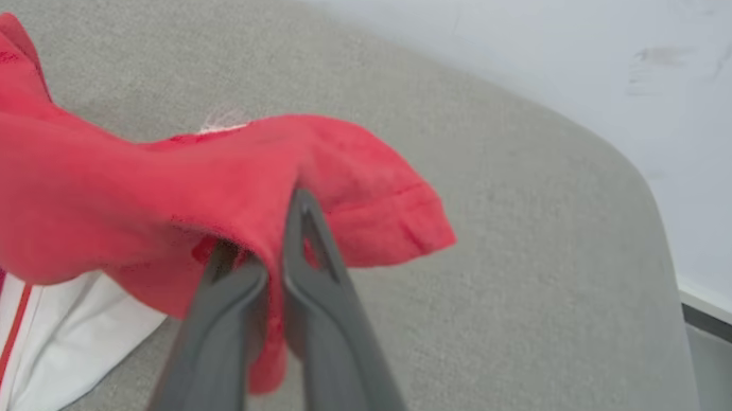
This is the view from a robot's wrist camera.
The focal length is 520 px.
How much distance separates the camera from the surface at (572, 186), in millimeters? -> 448 millimeters
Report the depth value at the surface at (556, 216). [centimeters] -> 41.7 centimeters
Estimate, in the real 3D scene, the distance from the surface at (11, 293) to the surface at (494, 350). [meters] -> 0.266 meters
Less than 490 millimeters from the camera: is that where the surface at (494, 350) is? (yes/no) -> Yes
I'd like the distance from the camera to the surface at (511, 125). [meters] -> 0.463 meters
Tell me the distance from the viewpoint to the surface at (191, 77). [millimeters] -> 338 millimeters
